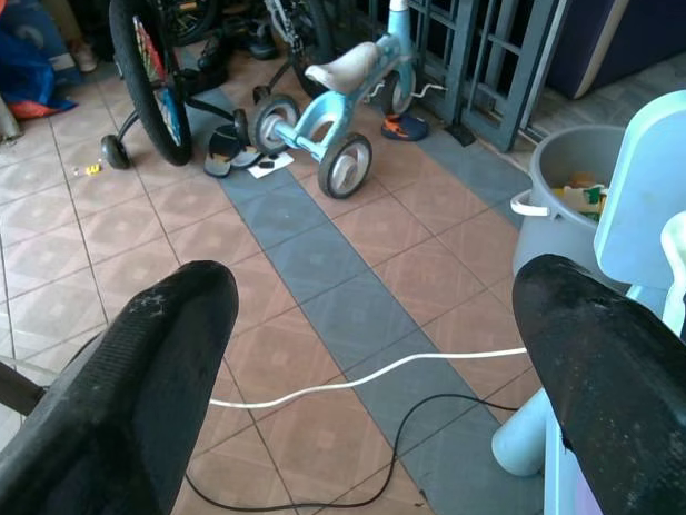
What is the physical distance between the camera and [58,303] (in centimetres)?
106.0

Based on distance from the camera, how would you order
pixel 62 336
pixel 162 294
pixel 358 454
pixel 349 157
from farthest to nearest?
pixel 349 157
pixel 62 336
pixel 358 454
pixel 162 294

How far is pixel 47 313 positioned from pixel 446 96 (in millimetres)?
1195

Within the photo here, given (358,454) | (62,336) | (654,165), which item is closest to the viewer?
(654,165)

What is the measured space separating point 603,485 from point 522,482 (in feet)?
2.75

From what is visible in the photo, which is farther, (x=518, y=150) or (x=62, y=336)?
(x=518, y=150)

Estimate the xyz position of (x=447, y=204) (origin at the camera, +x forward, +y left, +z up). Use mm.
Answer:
(1192, -276, 140)

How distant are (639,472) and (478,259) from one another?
41.35 inches

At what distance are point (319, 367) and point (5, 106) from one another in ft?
4.42

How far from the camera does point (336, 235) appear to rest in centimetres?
115.0

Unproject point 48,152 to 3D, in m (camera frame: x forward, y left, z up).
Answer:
(1.416, 0.907, 0.322)

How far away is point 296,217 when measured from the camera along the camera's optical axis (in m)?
1.20

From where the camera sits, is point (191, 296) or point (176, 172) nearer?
point (191, 296)

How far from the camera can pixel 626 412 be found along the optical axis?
64 mm

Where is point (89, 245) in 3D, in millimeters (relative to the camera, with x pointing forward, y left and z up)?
(1168, 644, 31)

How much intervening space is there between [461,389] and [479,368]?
0.06 m

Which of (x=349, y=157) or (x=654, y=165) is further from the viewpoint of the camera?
(x=349, y=157)

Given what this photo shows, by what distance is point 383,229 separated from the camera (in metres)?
1.15

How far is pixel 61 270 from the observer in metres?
1.12

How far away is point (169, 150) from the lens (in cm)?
118.7

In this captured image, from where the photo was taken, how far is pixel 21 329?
1022mm

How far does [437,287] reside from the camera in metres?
1.03
